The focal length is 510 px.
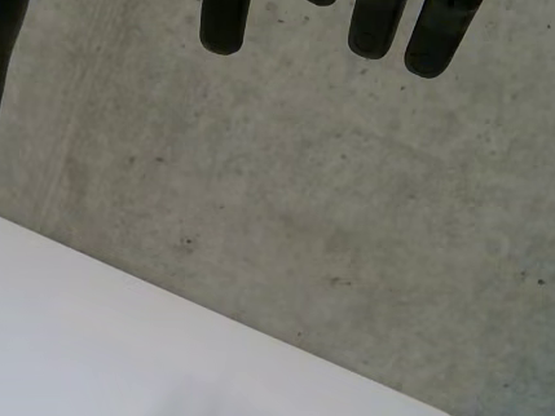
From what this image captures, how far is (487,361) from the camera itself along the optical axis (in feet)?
2.30

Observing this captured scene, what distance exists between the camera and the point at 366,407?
0.64 meters

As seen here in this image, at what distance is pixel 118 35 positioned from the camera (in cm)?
64.4

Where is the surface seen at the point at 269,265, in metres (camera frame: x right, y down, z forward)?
(-0.012, 0.077, 0.693)

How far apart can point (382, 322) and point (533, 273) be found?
0.20 meters

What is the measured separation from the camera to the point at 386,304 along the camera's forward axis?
69.3 centimetres

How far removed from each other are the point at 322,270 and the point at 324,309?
0.05 meters

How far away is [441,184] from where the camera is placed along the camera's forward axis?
65.9cm

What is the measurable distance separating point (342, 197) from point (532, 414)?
0.38 m

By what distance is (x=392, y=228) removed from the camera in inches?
26.50

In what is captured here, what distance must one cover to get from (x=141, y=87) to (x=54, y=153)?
157 mm

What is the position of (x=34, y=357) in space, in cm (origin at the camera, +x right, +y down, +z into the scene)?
(-23.7, 14.6, 48.1)

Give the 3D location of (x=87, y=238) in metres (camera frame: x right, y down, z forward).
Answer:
(-0.269, 0.043, 0.701)

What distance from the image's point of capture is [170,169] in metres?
0.68

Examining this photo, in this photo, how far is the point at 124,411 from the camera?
0.47 metres

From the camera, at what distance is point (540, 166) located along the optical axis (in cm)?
64.8

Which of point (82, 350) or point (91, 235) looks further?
point (91, 235)

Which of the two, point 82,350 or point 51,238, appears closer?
point 82,350

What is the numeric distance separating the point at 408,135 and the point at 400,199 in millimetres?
82

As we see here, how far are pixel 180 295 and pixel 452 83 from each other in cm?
44.7

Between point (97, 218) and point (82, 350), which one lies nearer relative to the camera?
point (82, 350)
